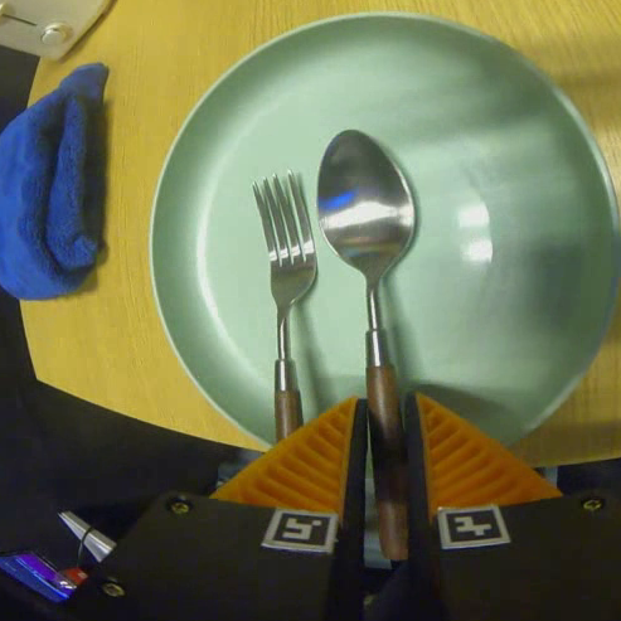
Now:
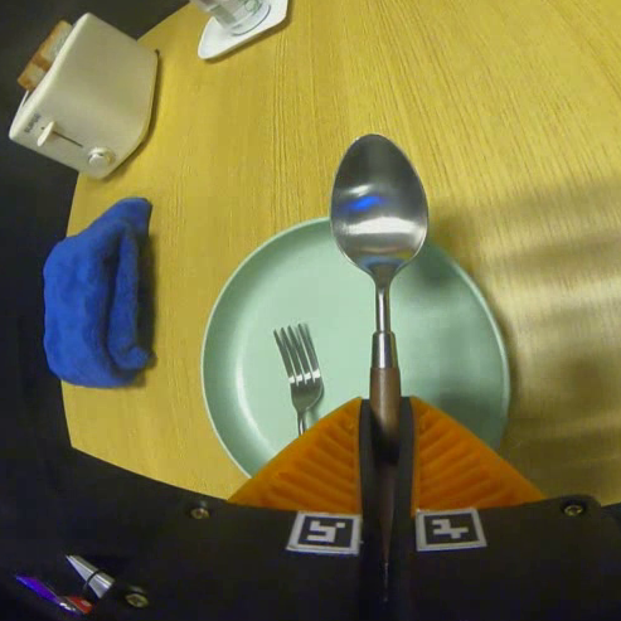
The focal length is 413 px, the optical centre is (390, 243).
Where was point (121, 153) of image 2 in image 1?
[79, 26]
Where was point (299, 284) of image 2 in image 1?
[279, 116]
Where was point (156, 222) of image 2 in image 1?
[113, 86]
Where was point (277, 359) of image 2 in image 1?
[255, 227]
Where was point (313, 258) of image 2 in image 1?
[298, 83]
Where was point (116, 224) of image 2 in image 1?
[63, 92]
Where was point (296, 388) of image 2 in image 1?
[279, 269]
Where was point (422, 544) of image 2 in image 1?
on the gripper
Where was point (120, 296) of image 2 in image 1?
[62, 176]
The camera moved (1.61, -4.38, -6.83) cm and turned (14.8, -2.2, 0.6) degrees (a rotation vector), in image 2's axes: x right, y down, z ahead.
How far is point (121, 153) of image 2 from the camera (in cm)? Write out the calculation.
In image 1: (79, 26)
Lens distortion: too large to triangulate
Estimated depth ≈ 39.5 cm
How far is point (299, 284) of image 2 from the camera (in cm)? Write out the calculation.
In image 1: (279, 116)
Lens distortion: too large to triangulate
Estimated depth ≈ 24.9 cm
